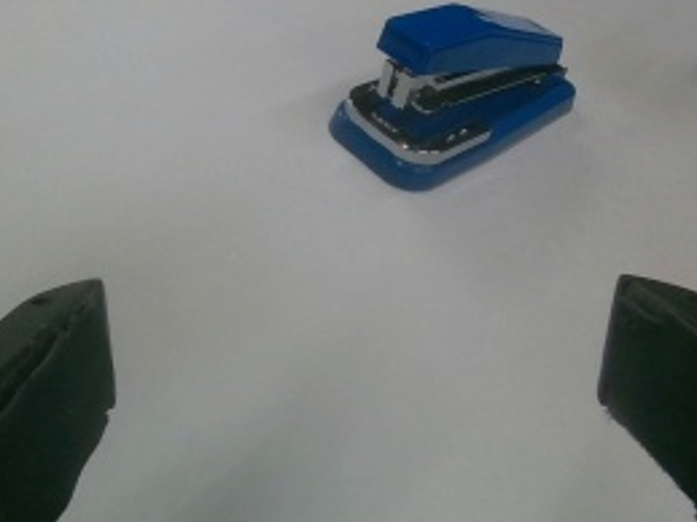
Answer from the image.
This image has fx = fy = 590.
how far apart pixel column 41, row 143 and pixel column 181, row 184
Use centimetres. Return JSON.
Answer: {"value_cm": 5.7}
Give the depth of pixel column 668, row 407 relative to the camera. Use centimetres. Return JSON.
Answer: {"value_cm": 8.3}
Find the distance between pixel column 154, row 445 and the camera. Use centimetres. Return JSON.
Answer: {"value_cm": 15.1}
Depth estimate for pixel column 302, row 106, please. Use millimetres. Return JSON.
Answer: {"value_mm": 267}
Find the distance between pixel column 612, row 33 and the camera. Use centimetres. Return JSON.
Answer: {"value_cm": 39.5}
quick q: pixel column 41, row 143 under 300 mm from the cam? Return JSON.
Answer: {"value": true}
